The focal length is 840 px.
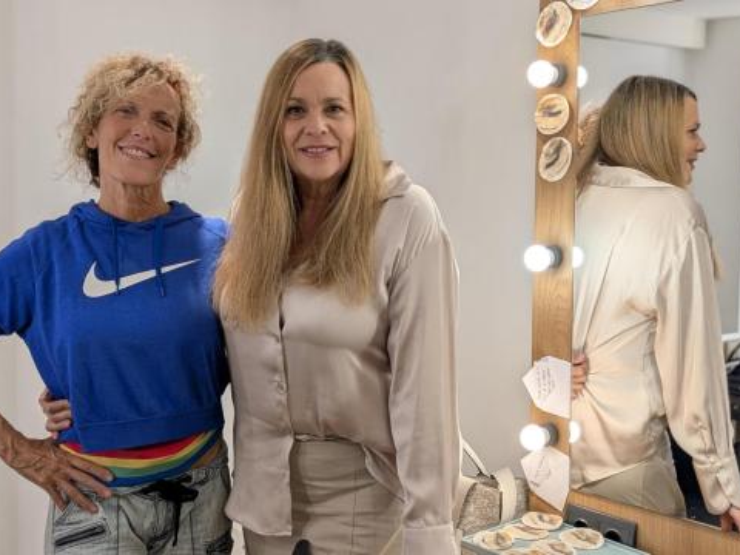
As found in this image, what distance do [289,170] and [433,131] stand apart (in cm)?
75

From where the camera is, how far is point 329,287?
1299mm

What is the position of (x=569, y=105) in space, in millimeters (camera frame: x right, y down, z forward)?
(396, -342, 1679)

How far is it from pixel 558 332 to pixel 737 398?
0.38 m

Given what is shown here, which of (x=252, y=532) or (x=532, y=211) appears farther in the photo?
(x=532, y=211)

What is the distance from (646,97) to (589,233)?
0.28 metres

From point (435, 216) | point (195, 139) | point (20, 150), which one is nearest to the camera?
point (435, 216)

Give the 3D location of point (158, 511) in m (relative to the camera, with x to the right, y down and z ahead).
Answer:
(-0.36, 0.39, 1.39)

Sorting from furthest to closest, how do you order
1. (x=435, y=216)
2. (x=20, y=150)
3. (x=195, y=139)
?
(x=20, y=150), (x=195, y=139), (x=435, y=216)

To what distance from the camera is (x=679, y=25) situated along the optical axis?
1501 millimetres

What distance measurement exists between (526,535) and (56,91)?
1506 millimetres

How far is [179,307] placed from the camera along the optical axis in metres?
1.40

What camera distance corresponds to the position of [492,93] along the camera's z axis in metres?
1.87

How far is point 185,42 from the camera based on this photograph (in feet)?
7.51

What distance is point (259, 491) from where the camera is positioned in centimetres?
137

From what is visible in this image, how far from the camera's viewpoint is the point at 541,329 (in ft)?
5.79

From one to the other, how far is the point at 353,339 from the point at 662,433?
64 cm

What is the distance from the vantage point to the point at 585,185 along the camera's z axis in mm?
1659

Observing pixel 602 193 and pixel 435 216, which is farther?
pixel 602 193

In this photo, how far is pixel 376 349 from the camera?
1.34m

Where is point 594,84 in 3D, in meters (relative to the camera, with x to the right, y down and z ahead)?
(0.43, -0.37, 1.64)

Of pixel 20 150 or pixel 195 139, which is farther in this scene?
pixel 20 150

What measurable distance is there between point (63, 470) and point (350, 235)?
0.64 meters
